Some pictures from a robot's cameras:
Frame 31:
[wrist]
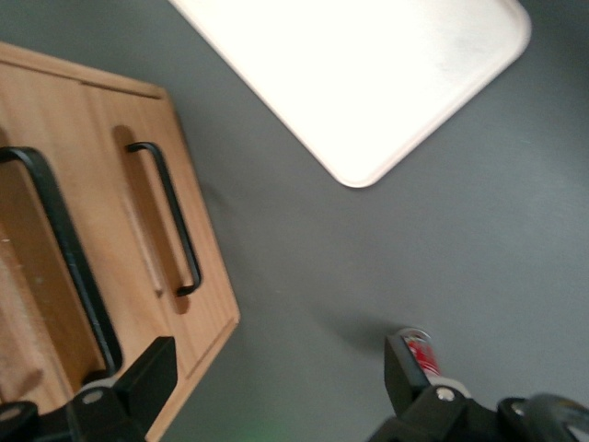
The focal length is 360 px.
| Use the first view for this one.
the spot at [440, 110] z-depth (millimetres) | 420 |
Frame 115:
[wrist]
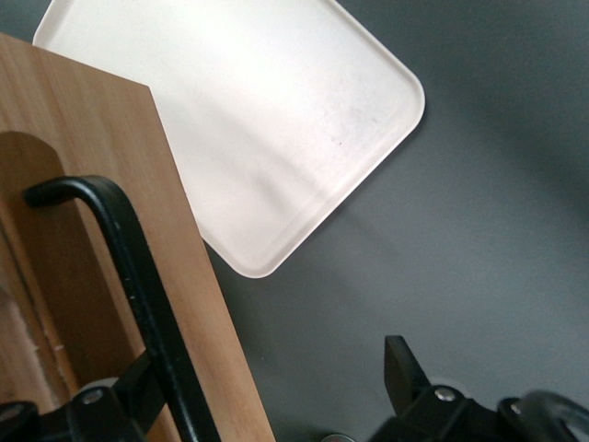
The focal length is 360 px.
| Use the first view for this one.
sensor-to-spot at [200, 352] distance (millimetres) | 411 |
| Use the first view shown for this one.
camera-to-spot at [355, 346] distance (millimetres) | 515 |
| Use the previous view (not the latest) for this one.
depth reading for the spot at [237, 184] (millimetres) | 490 |
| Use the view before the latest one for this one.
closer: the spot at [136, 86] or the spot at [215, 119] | spot at [136, 86] |
